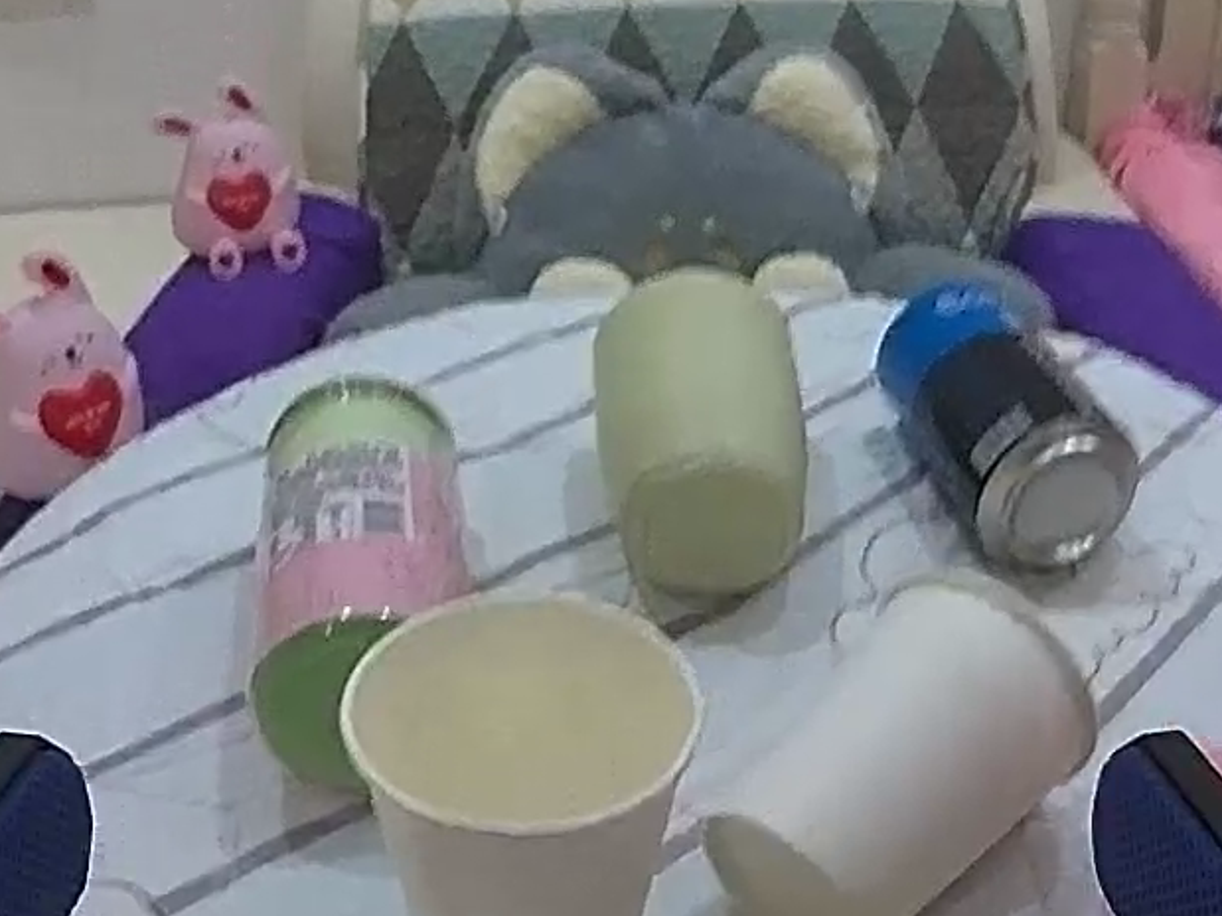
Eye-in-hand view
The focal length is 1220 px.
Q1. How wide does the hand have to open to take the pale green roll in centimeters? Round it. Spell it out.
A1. Seven centimetres.

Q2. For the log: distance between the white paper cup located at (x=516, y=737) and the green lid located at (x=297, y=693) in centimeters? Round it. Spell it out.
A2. Eight centimetres.

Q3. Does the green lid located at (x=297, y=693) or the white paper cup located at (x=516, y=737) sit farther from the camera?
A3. The green lid.

